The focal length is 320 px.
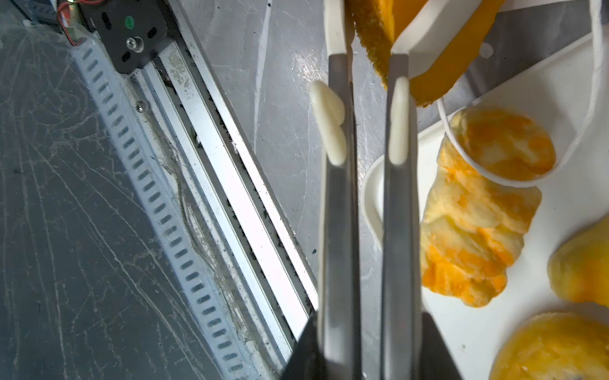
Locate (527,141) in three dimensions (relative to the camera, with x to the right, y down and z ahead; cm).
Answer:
(11.4, -2.2, 14.2)

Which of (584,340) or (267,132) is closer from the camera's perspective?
(584,340)

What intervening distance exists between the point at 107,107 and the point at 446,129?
0.315 m

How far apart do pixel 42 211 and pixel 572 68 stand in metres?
0.505

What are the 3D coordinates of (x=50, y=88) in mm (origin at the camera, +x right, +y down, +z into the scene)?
(-249, -100, 366)

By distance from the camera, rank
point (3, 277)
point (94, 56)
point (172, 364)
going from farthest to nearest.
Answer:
point (3, 277) > point (172, 364) > point (94, 56)

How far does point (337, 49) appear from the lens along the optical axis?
0.095 metres

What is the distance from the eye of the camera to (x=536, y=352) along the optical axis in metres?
0.174

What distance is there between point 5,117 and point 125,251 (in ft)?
0.649

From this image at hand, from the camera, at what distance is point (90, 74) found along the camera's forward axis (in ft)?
1.108

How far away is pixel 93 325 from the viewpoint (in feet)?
1.332

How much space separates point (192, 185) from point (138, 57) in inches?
4.52

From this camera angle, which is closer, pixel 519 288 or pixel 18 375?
pixel 519 288

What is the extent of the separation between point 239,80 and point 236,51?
0.023 meters

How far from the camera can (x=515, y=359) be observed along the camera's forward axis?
0.602 feet

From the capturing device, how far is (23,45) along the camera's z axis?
0.371 metres

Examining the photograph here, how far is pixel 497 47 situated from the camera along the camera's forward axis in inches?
6.89

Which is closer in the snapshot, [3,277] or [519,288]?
[519,288]

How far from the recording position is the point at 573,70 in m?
0.156

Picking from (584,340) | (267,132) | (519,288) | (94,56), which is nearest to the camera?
(584,340)

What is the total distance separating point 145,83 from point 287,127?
5.68 inches

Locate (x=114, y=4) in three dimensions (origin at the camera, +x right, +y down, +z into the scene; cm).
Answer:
(-16.3, -15.4, 30.0)

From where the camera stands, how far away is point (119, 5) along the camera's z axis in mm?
297
